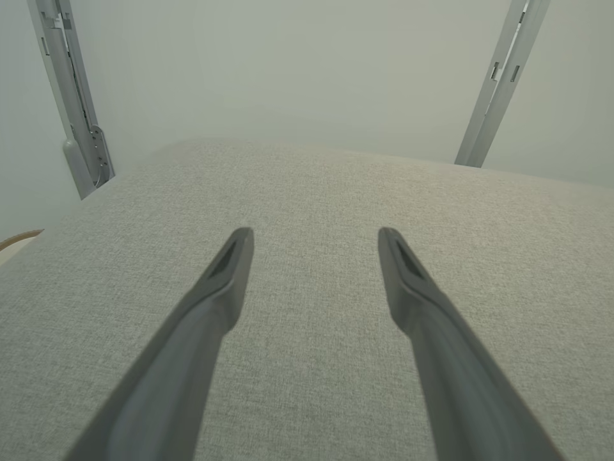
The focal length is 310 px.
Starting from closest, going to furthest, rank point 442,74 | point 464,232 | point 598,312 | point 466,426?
point 466,426, point 598,312, point 464,232, point 442,74

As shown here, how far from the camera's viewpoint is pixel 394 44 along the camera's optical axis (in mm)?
661

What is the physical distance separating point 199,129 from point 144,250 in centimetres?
62.6

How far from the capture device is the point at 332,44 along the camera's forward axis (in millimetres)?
672

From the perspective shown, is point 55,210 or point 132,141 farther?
point 132,141

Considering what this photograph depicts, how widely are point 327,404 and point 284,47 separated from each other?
2.350ft

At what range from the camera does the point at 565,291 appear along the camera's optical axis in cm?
26.6

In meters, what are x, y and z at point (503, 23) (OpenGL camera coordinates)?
(0.409, 0.430, -0.618)

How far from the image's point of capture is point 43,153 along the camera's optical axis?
63.8 cm

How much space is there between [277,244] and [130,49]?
0.729 meters

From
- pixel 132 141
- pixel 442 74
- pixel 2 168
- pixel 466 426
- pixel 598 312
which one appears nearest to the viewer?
pixel 466 426

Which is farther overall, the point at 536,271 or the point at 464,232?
the point at 464,232

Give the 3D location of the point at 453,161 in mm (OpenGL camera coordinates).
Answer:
(376, 178, -798)

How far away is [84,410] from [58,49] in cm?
80.1

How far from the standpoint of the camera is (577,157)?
0.758m

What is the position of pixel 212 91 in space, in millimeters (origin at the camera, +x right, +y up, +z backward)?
(-232, 343, -753)

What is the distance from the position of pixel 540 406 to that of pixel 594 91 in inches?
32.02

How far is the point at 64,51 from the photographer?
2.175ft

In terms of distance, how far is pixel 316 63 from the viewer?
695 mm

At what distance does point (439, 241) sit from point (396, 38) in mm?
553

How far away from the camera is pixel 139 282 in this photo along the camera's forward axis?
243mm

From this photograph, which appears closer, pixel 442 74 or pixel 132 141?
pixel 442 74

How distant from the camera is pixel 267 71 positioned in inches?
28.17
